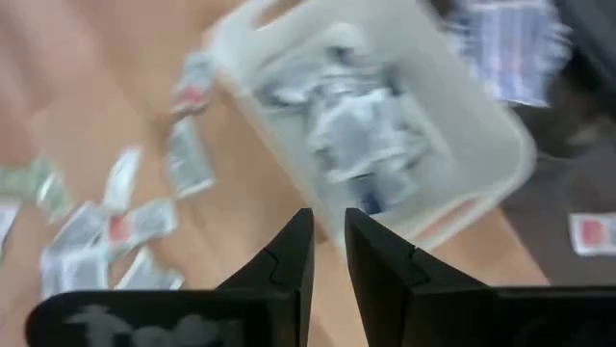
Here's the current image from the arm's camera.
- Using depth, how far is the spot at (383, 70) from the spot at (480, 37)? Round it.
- As the crow flies, the spot at (383, 70) to the spot at (480, 37) is 3 inches.
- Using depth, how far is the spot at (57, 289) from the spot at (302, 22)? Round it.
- As the crow flies, the spot at (57, 289) to the spot at (302, 22) is 12 inches.
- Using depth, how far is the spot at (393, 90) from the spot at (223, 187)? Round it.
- As the crow flies, the spot at (393, 90) to the spot at (223, 187) is 7 inches.
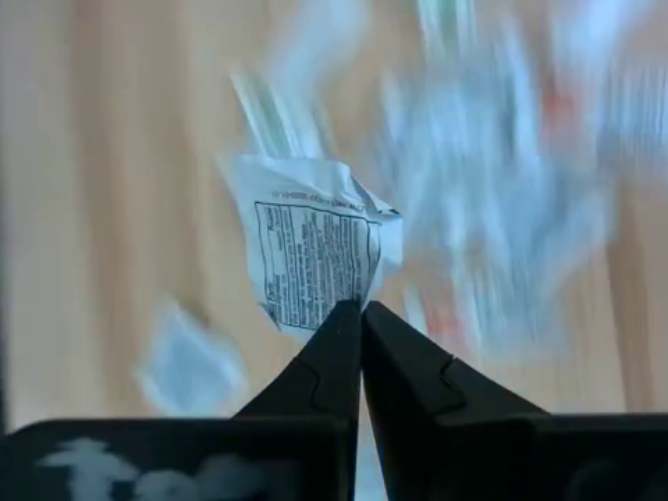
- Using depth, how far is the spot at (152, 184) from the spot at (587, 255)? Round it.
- As the crow flies, the spot at (152, 184) to the spot at (587, 255) is 8 inches.
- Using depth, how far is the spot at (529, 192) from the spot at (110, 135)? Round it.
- As the crow flies, the spot at (529, 192) to the spot at (110, 135) is 8 inches.
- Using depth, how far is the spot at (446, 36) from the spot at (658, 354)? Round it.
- As the crow flies, the spot at (446, 36) to the spot at (658, 354) is 6 inches.
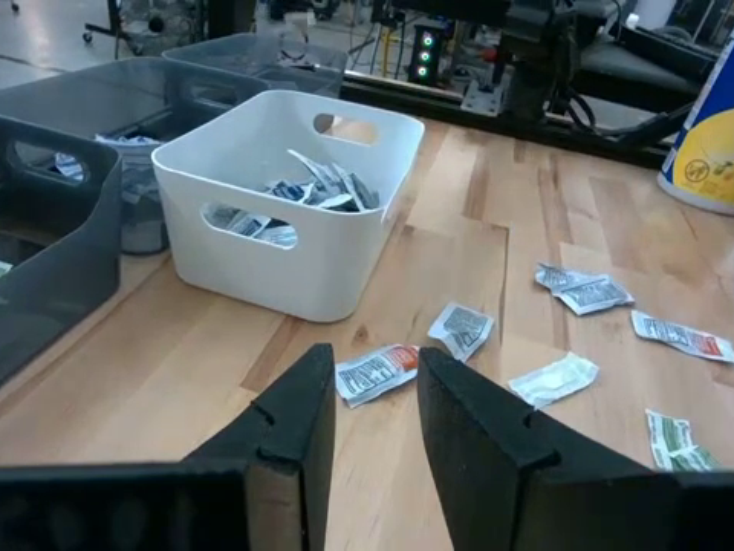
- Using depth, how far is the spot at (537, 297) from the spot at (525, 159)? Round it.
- As the crow flies, the spot at (537, 297) to the spot at (525, 159) is 11 inches.
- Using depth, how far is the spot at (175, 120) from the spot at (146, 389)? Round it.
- As the crow flies, the spot at (175, 120) to the spot at (146, 389) is 13 inches.
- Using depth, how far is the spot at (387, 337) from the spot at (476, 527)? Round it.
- As the crow flies, the spot at (387, 337) to the spot at (476, 527) is 9 inches.
